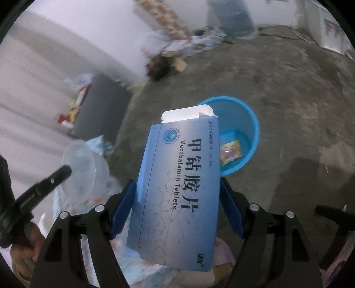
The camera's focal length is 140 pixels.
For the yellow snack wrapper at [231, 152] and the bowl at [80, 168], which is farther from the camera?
yellow snack wrapper

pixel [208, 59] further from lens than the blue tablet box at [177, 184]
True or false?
true

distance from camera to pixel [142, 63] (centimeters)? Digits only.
104.3

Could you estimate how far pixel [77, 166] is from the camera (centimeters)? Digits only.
16.3

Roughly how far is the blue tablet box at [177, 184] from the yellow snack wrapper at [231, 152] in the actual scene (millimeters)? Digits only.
483

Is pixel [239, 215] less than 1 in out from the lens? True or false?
false

